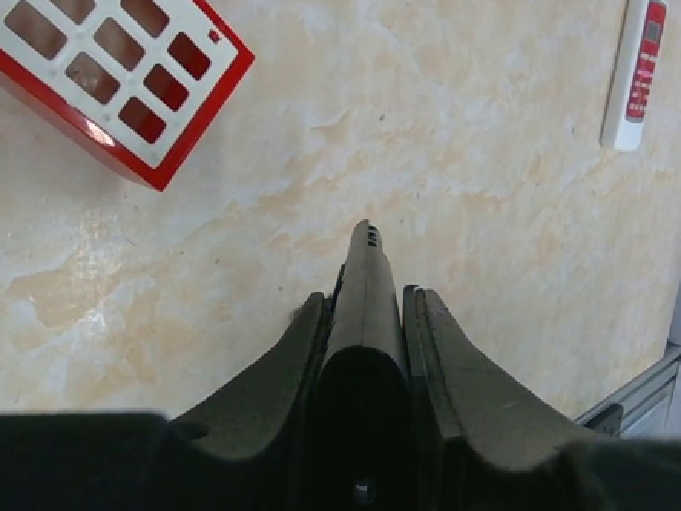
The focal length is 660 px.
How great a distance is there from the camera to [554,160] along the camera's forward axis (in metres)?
0.511

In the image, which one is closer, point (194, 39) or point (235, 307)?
point (194, 39)

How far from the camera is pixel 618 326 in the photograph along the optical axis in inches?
28.02

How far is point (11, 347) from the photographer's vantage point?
0.835 feet

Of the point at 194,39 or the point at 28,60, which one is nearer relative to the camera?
the point at 28,60

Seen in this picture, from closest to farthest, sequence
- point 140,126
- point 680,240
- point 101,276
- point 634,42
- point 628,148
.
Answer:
point 140,126
point 101,276
point 634,42
point 628,148
point 680,240

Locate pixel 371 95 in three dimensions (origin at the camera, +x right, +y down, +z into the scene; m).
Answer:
(0.017, -0.085, 0.349)

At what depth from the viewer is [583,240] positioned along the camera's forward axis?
58.8 centimetres

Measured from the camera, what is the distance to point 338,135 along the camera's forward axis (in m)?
0.341

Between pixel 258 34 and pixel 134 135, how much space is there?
0.091 metres

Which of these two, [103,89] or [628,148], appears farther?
[628,148]

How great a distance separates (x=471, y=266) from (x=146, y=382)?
0.813 ft

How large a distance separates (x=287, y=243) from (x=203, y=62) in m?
0.120

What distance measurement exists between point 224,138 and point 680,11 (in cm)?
52.8

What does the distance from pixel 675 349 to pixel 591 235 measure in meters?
0.407

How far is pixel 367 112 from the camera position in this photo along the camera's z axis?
350 mm

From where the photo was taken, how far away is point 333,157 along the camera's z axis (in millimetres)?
342

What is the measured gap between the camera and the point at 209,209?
0.298m

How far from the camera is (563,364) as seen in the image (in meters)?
0.631

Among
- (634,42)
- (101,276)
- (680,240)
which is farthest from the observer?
(680,240)

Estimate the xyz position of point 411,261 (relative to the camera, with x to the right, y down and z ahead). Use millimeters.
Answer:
(45, 4, 415)

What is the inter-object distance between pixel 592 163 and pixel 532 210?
0.098 metres

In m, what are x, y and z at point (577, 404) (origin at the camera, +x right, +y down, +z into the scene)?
(0.248, 0.155, 0.686)
